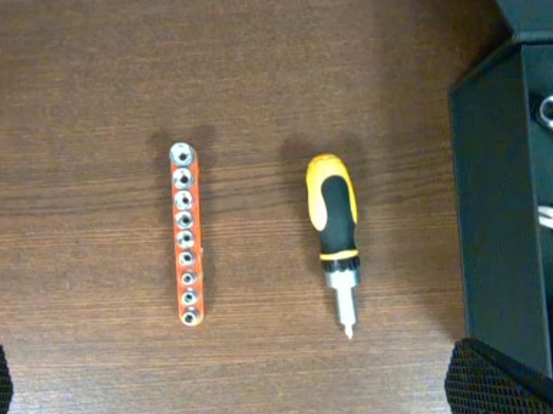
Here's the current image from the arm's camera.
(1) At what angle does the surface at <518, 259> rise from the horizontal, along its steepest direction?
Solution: 88°
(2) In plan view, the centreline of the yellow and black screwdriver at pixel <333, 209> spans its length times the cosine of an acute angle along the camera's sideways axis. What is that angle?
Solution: 77°
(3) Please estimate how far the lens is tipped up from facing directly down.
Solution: 5°
